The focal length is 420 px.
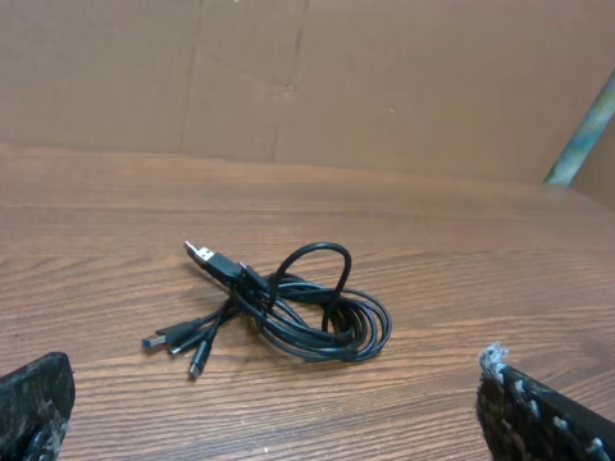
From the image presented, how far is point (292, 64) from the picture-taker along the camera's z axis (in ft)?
1.97

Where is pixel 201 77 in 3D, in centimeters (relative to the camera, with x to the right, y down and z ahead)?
(-14.4, -20.8, 55.8)

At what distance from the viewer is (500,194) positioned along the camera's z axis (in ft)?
2.70

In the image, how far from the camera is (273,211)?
524 mm

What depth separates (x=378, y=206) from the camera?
620mm

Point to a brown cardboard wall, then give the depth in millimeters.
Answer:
(294, 77), 612 millimeters

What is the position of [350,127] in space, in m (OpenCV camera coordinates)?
(0.070, -0.171, 0.696)

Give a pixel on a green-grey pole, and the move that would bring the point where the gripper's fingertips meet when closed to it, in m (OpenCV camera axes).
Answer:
(614, 90), offset (0.645, -0.326, 0.806)

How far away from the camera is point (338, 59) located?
2.048 ft

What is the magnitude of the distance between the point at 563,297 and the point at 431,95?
15.17 inches

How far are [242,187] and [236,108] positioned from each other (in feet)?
0.42

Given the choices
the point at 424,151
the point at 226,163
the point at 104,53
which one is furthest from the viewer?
the point at 424,151

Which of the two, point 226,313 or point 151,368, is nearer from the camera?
point 151,368

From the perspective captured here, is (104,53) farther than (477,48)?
No

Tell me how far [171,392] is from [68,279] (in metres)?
0.14

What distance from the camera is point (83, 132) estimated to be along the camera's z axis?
0.53m

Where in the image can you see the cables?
(294, 307)

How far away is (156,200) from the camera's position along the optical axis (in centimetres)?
47.2

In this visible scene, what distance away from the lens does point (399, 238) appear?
21.66 inches

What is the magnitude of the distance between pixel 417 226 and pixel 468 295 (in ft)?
0.49
